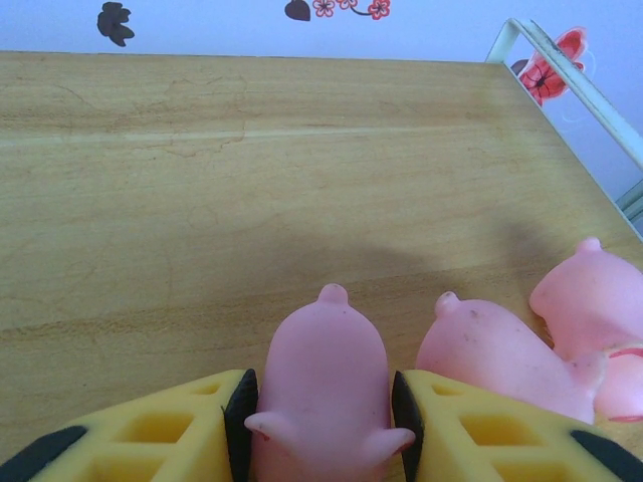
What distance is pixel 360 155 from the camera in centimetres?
15.8

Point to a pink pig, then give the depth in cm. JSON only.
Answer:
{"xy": [324, 373], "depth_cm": 8.2}

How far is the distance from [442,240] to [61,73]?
0.532 ft

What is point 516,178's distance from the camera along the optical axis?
166mm

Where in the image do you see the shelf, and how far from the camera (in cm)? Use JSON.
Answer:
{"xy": [202, 182], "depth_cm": 13.7}

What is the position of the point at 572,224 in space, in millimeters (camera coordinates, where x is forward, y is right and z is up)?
(156, 100, 6)

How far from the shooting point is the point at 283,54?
40.7 cm

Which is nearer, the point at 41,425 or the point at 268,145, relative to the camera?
the point at 41,425

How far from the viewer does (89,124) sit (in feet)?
0.472

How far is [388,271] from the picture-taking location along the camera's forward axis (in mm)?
129

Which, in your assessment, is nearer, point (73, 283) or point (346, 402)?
point (346, 402)

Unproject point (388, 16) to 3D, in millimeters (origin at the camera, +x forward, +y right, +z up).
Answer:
(379, 65, 217)

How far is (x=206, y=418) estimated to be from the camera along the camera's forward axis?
0.066 m

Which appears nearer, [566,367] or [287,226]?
[566,367]

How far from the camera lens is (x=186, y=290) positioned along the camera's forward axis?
0.114m

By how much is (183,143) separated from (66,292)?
6.6 cm

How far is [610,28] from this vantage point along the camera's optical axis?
0.400m

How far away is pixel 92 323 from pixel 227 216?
5.0 centimetres

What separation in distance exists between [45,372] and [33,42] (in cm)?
42.3
